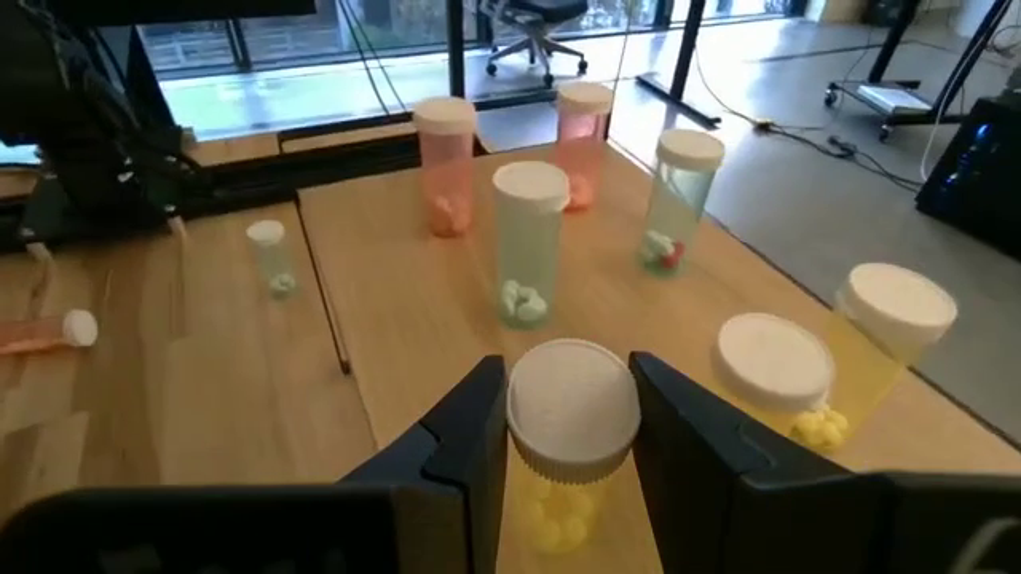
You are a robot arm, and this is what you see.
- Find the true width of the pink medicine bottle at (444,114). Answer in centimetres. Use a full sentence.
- A gripper closing on the pink medicine bottle at (444,114) needs an opening of about 2.2 cm.
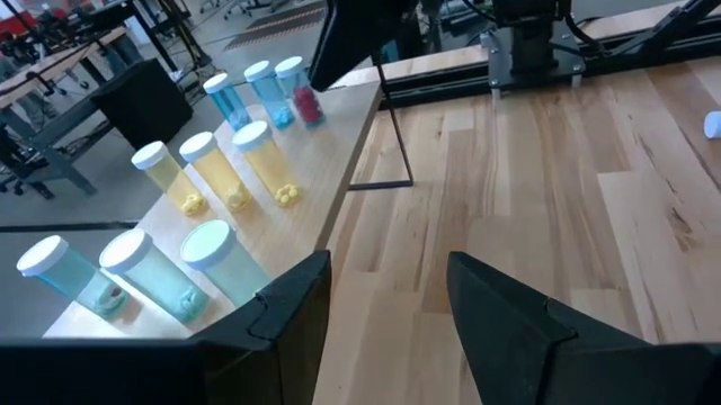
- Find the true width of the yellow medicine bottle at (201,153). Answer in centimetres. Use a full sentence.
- A gripper closing on the yellow medicine bottle at (201,153) needs an opening of about 2.2 cm.
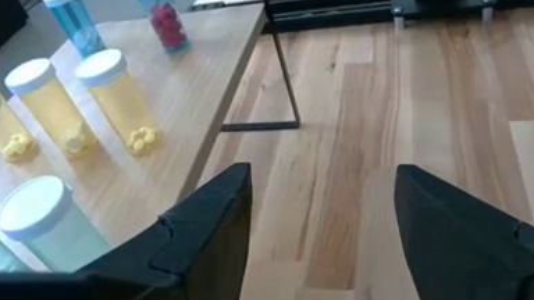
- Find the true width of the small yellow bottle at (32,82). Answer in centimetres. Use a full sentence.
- A gripper closing on the small yellow bottle at (32,82) needs an opening of about 2.3 cm.
